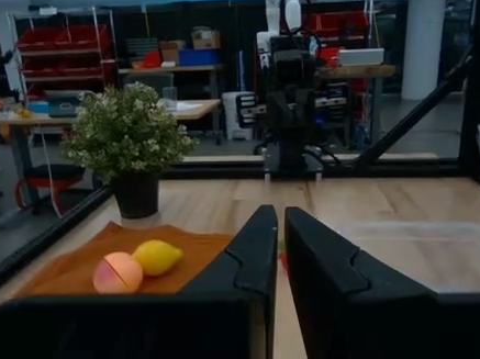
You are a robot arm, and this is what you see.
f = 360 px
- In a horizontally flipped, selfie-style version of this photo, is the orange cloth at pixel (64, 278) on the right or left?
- right
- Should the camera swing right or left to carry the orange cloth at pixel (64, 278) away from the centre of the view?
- right
